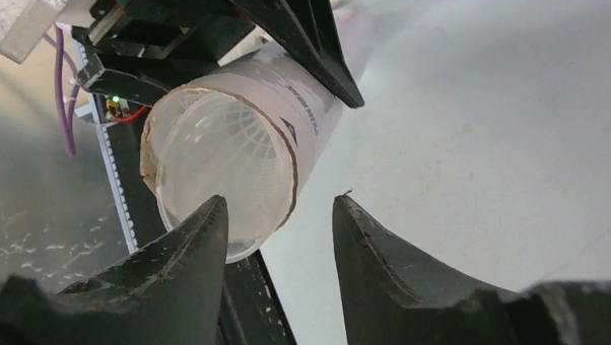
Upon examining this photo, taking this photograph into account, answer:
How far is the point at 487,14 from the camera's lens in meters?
0.548

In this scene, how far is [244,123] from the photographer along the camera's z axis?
17.9 centimetres

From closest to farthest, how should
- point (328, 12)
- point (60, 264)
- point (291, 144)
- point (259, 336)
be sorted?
point (291, 144), point (328, 12), point (259, 336), point (60, 264)

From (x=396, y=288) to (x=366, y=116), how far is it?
45.3 cm

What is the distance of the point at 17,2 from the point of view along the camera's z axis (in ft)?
0.463

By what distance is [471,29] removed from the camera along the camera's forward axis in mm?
542

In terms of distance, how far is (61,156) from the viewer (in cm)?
52.3

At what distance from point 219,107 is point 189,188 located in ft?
0.121

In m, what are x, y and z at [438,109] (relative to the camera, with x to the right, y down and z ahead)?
(0.154, -0.074, 0.514)

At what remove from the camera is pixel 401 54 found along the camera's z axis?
0.538m

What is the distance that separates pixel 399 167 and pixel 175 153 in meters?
0.354

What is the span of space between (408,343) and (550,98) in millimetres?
526

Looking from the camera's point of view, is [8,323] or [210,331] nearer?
[8,323]

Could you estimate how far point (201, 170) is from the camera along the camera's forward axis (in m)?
0.183

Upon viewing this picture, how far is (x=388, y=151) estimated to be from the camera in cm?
50.2

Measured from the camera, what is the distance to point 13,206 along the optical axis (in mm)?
506

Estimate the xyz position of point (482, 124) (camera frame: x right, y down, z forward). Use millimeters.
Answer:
(200, -55, 505)

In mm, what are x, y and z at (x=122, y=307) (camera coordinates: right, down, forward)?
(-25, 18, 59)

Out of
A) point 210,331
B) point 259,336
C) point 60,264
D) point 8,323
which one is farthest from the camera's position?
point 60,264

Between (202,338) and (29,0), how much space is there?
0.413 ft

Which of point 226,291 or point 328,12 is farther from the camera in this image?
point 226,291

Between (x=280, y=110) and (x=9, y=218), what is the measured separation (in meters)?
0.484

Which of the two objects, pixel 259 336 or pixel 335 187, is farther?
pixel 335 187
